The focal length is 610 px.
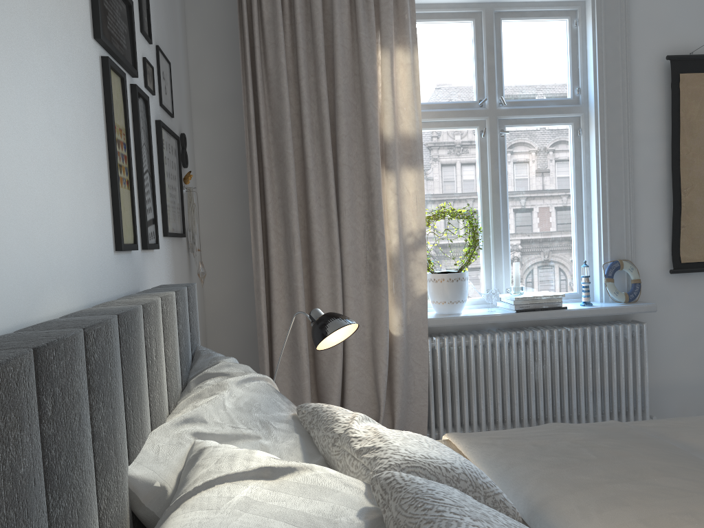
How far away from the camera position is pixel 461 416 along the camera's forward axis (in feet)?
10.3

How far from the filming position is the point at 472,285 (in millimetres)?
3297

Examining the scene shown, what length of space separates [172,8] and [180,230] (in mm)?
993

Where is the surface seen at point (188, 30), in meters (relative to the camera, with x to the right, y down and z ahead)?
(-0.80, -1.19, 2.97)

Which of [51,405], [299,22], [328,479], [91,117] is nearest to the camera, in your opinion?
[51,405]

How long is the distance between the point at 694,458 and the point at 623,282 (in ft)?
6.31

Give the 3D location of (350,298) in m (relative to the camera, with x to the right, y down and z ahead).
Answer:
(0.00, 0.11, 2.83)

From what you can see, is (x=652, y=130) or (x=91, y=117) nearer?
(x=91, y=117)

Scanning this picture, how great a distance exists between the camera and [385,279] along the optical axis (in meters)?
2.82

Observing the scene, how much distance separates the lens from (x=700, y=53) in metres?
3.22

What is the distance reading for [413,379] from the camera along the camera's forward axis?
2.96m

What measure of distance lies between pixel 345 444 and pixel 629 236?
2.45m

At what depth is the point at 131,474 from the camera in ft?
3.45

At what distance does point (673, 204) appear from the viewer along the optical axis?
10.5 feet

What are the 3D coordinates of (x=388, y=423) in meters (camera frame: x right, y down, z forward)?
(0.18, 0.71, 2.92)

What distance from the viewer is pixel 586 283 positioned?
312 centimetres

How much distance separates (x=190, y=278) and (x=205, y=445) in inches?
62.3

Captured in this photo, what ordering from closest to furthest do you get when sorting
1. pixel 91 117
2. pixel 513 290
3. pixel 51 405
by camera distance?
pixel 51 405 < pixel 91 117 < pixel 513 290

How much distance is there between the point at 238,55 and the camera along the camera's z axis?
3.00m

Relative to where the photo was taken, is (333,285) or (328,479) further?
(333,285)

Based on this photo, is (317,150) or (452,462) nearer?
(452,462)

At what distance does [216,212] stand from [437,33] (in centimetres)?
149

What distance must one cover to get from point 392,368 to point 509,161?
1.30m
